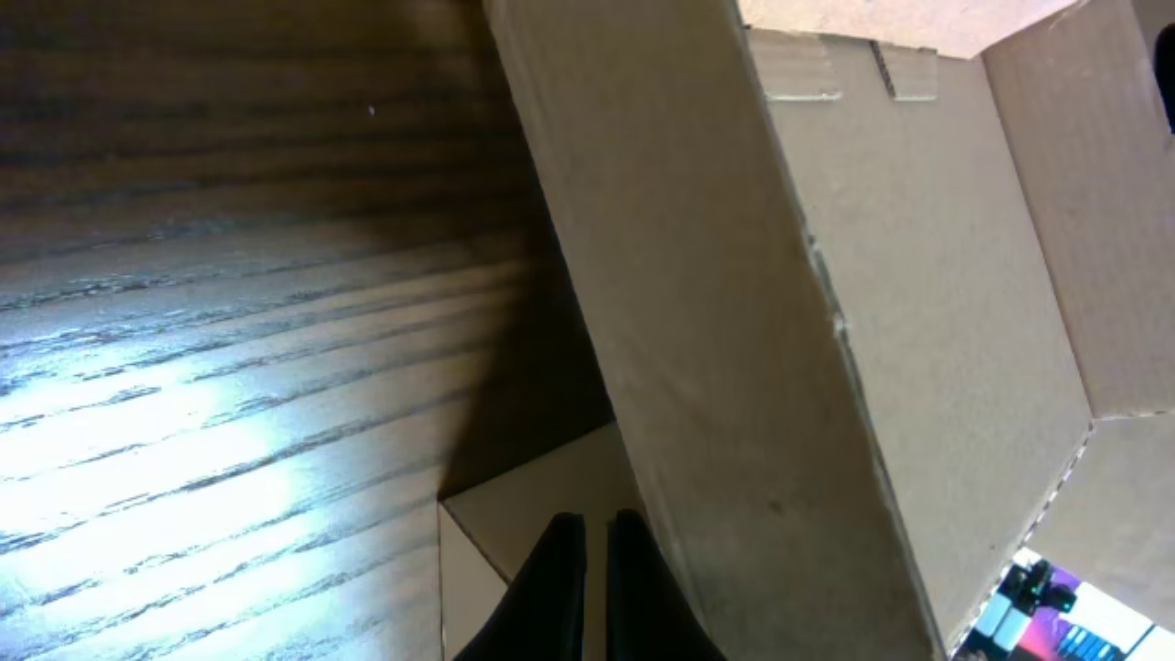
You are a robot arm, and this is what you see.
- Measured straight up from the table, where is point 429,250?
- approx. 0.0 cm
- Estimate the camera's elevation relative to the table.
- approx. 9.9 cm
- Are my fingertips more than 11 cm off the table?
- no
